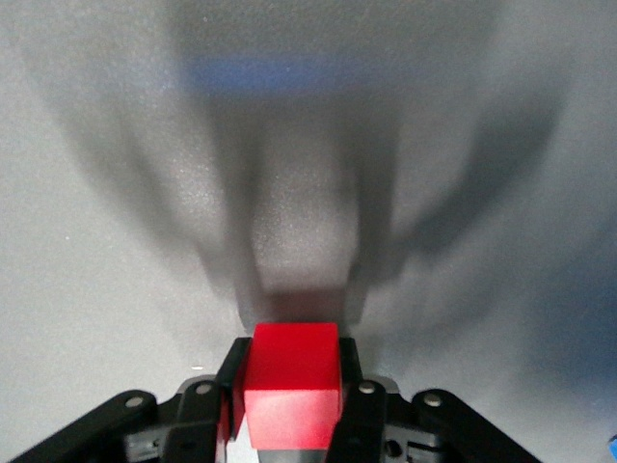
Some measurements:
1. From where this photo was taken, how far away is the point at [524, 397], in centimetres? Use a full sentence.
The camera sees the point at [524, 397] at a depth of 23 cm.
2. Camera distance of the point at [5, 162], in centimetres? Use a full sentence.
From the lens, the point at [5, 162] is about 11 cm away.
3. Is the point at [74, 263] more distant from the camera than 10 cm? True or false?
true
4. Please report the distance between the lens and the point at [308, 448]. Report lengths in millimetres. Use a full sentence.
The point at [308, 448] is at a depth of 141 mm.
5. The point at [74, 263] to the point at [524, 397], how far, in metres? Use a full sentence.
Measured in 3D, the distance from the point at [74, 263] to the point at [524, 397] is 0.26 m.
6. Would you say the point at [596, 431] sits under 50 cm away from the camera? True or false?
true
